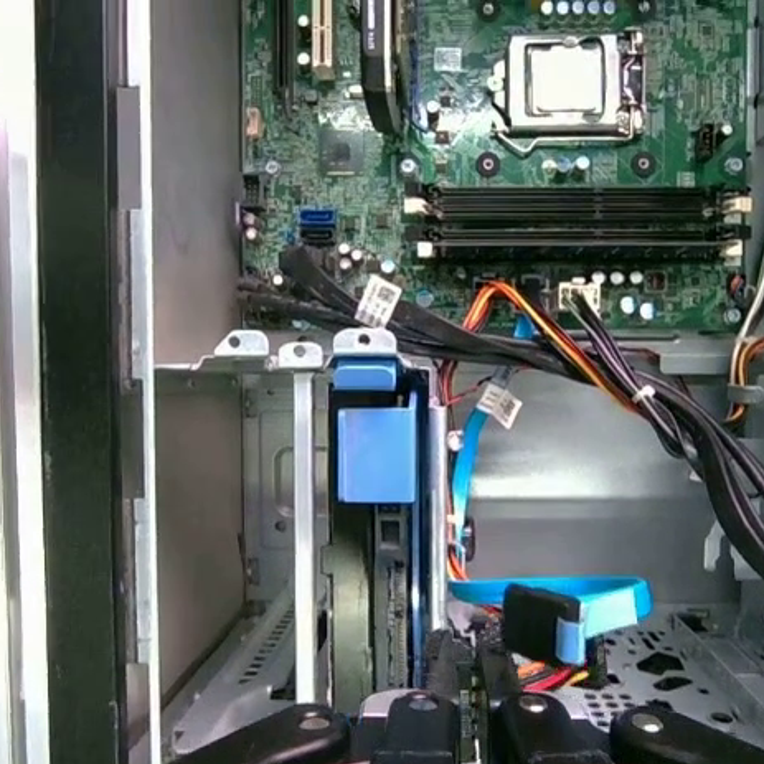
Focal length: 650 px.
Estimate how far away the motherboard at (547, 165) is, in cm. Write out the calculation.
True size: about 24.6 cm
Opposite edges: (243, 165), (748, 165)
Size in pixels = 748 - 243 = 505 px
Depth = focal length * true size / size in pixels = 650 * 24.6 / 505 = 31.7 cm
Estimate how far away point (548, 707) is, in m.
0.109
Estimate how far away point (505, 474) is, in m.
0.339
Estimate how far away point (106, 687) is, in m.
0.168
